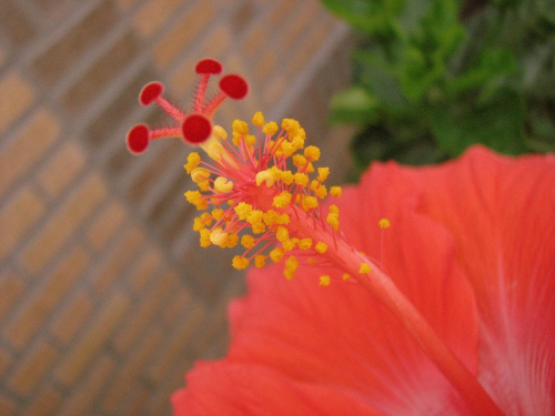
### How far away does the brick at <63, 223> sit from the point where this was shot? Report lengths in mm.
1244 mm

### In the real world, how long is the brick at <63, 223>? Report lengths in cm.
19.0 cm

